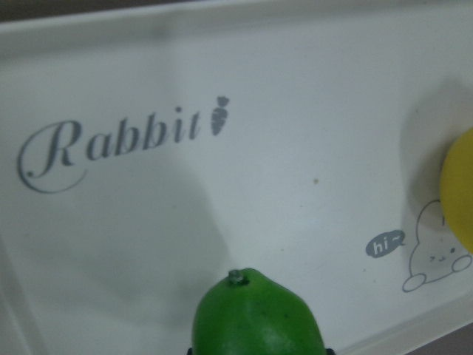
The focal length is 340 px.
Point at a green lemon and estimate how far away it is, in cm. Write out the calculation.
Location: (247, 316)
Opposite edges: (196, 311), (310, 311)
Apparent span = 310 - 196 = 114 px
Physical span: about 4.5 cm
Distance = focal length * physical span / apparent span = 340 * 4.5 / 114 = 13.4 cm
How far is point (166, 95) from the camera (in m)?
0.14
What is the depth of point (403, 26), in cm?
16.9
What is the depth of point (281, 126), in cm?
16.3
